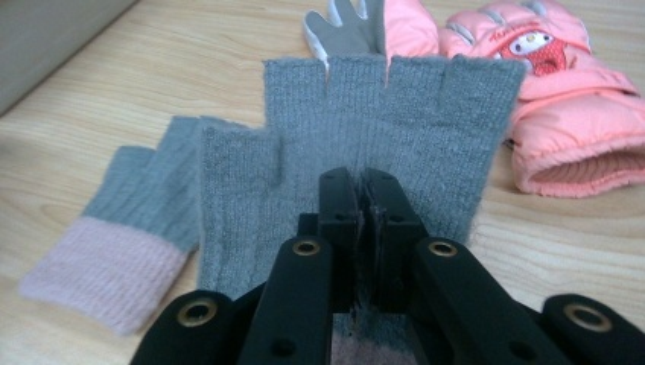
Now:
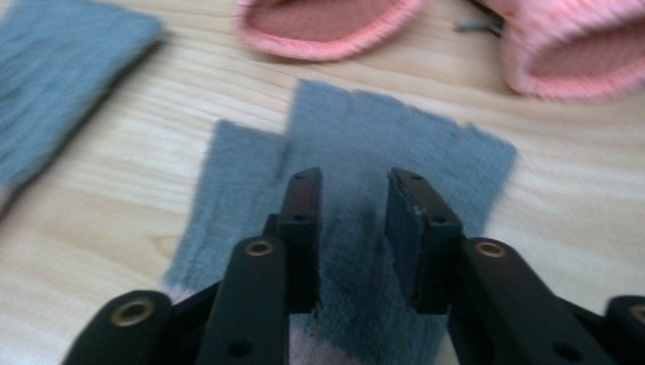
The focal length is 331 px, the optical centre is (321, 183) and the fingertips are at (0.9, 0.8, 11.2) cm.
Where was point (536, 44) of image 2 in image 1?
[533, 170]
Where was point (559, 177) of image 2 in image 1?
[558, 256]
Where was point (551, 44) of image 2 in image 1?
[541, 170]
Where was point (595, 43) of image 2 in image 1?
[578, 164]
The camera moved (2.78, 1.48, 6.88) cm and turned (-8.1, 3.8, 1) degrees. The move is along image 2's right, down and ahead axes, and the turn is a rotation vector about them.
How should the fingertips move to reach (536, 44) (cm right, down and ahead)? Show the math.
Same point in image 1: (533, 170)
Lens distortion: small
Without the rotation = (533, 170) rotated by (8.1, -3.8, -1) degrees = (506, 121)
Parallax in y = 121 − 44 = 77 px
Pixels from centre = 121 − 183 = -62 px
Depth = (focal length × move down − pixels from centre × move ahead) ÷ parallax = (331 × 1.48 − (-62) × 6.88) ÷ 77 = (489.88 − (-426.56)) ÷ 77 = 916.44 ÷ 77 = 11.9 cm
Right of the camera = (x − centre x) × depth ÷ focal length = (536 − 321) × 11.9 ÷ 331 = 7.7 cm
Down from the camera = (y − centre y) × depth ÷ focal length = (44 − 183) × 11.9 ÷ 331 = -5.0 cm
Offset = (right, down, depth) − fingertips = (7.7, -5.0, 11.9) − (0.9, 0.8, 11.2) = (6.8, -5.8, 0.7) cm
Would the fingertips close on that exact spot? no
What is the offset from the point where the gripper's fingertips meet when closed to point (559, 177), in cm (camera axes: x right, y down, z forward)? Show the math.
Same point in image 1: (558, 256)
Lens distortion: small
Without the rotation = (558, 256) rotated by (8.1, -3.8, -1) degrees = (523, 202)
Parallax in x = 523 − 559 = -36 px
Pixels from centre = 523 − 321 = 202 px
Depth = (focal length × move right − pixels from centre × move ahead) ÷ parallax = (331 × 2.78 − 202 × 6.88) ÷ (-36) = (920.18 − 1389.76) ÷ (-36) = -469.58 ÷ (-36) = 13.0 cm
Right of the camera = (x − centre x) × depth ÷ focal length = (559 − 321) × 13.0 ÷ 331 = 9.3 cm
Down from the camera = (y − centre y) × depth ÷ focal length = (177 − 183) × 13.0 ÷ 331 = -0.2 cm
Offset = (right, down, depth) − fingertips = (9.3, -0.2, 13.0) − (0.9, 0.8, 11.2) = (8.4, -1.0, 1.8) cm
Would the fingertips close on that exact spot? no
